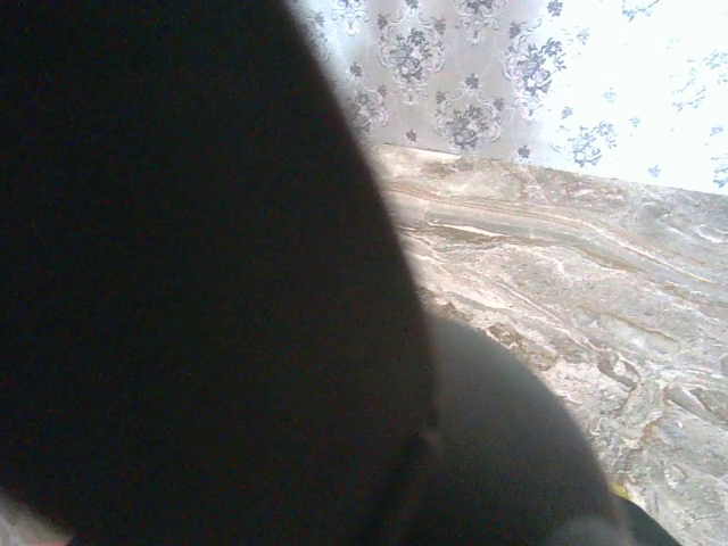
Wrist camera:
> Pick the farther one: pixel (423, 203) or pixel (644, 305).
pixel (423, 203)
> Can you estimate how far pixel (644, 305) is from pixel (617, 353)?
5.2 centimetres
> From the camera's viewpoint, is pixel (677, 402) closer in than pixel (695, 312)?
yes
